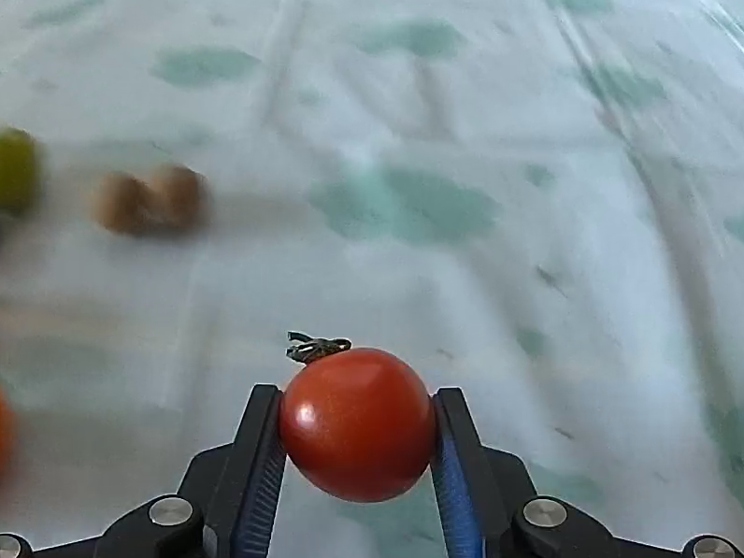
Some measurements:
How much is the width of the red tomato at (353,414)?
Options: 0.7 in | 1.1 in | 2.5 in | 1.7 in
1.1 in

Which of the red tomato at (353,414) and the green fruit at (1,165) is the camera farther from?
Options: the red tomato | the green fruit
the green fruit

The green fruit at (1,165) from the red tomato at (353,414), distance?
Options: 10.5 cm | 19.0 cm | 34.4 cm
19.0 cm

